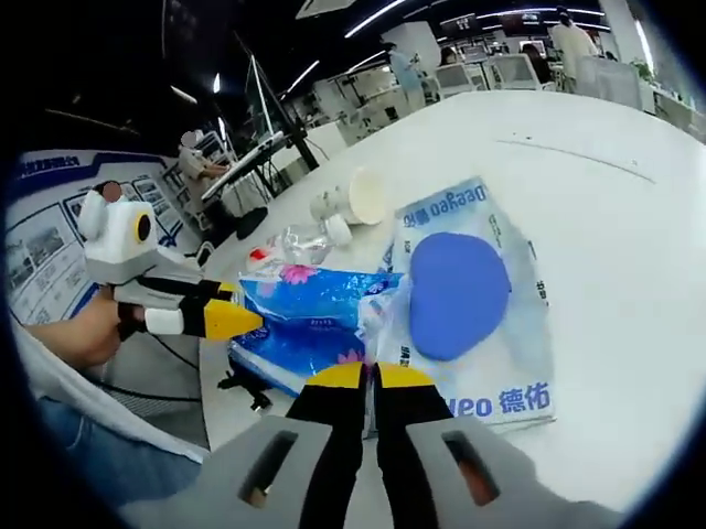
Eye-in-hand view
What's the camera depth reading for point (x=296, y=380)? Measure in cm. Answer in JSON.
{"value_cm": 14.0}
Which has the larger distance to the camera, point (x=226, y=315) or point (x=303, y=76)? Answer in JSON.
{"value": "point (x=303, y=76)"}
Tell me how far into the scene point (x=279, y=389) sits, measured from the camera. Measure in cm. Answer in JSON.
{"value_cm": 14.9}
